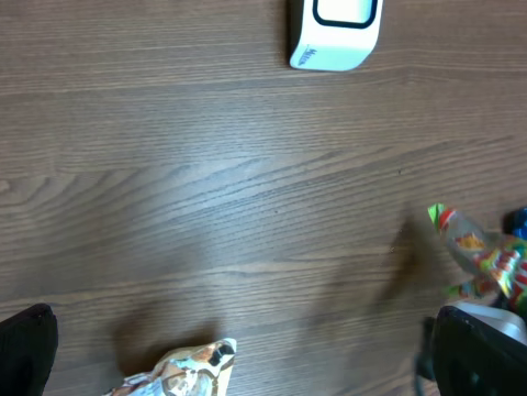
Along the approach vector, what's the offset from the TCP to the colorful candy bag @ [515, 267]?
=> roughly 19.4 cm
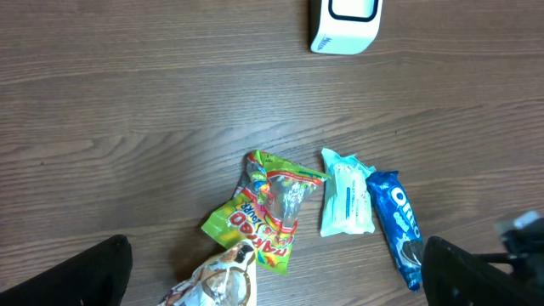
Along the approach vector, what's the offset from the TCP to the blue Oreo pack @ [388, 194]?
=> roughly 26.7 cm
